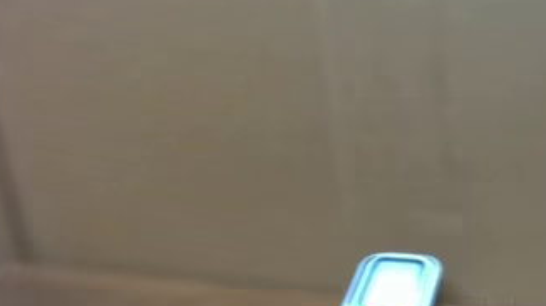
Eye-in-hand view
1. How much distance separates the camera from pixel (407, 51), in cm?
62.0 cm.
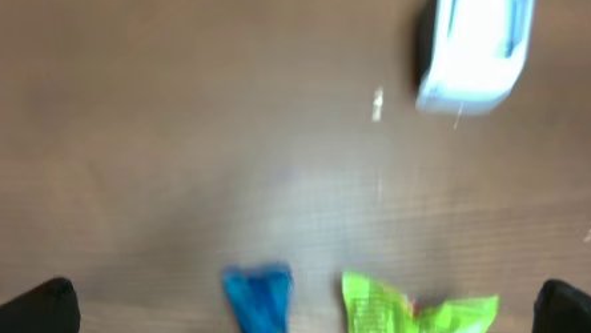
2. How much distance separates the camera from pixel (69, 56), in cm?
43.1 cm.
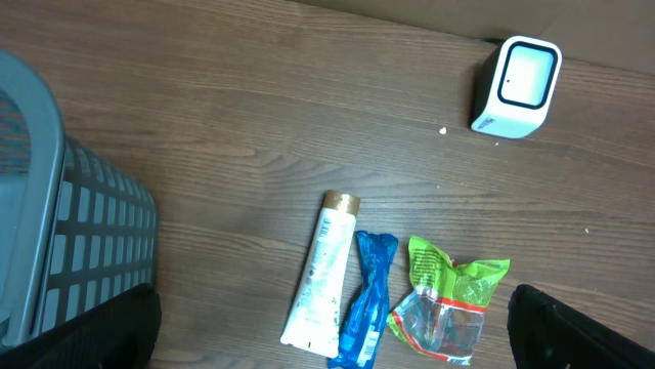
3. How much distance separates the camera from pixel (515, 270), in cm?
49.0 cm.
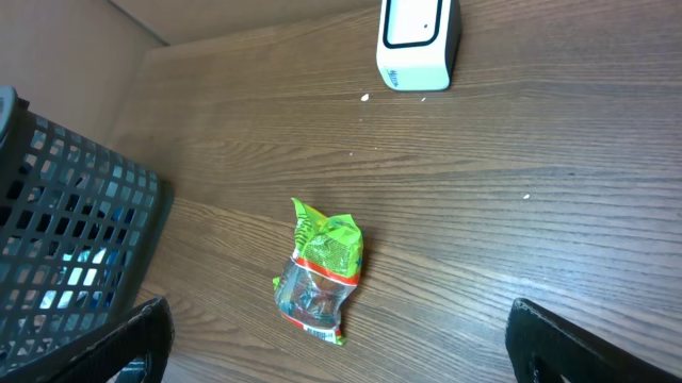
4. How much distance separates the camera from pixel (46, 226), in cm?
50.1 cm.
